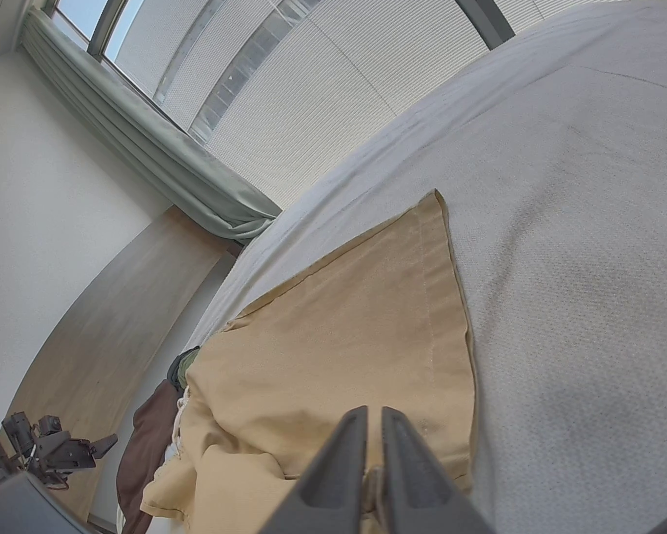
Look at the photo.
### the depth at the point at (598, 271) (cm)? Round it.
7 centimeters

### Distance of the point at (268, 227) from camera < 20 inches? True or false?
false

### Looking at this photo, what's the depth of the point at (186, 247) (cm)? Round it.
122 centimeters

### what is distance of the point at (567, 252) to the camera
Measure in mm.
93 millimeters

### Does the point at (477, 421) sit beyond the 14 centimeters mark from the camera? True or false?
false

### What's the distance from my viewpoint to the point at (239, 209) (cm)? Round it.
129 centimeters

